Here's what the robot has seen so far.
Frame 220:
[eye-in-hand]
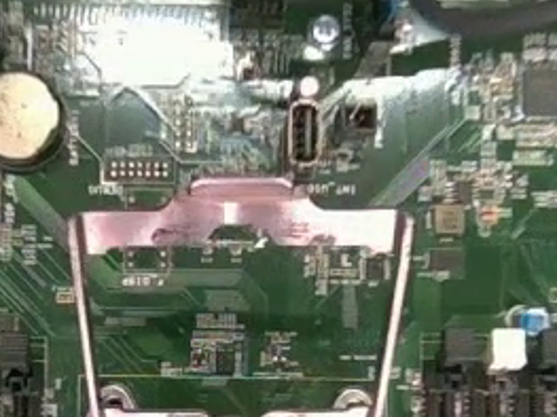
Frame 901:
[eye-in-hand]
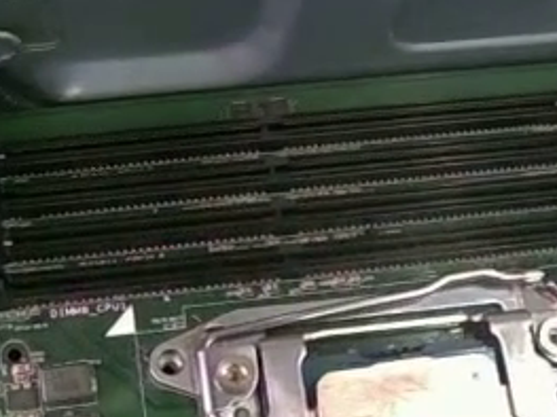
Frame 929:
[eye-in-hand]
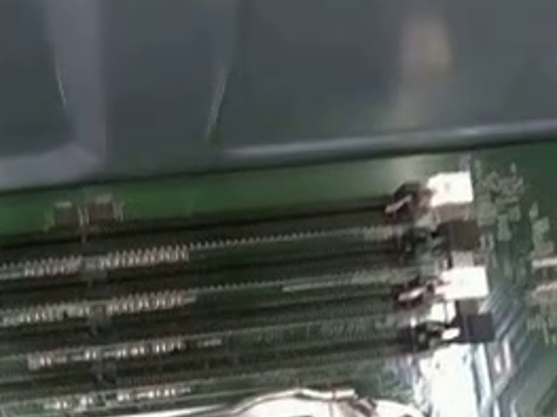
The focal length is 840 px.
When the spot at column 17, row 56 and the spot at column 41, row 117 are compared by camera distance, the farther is the spot at column 41, row 117.
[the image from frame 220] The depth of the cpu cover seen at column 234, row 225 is 7.5 inches.
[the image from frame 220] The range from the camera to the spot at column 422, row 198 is 7.9 inches.
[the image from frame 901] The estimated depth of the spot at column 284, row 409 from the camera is 6.6 inches.
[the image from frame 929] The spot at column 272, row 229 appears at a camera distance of 7.6 inches.
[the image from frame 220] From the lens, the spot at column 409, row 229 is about 7.7 inches away.
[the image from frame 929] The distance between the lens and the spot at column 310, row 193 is 7.8 inches.
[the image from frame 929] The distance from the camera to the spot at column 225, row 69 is 5.8 inches.
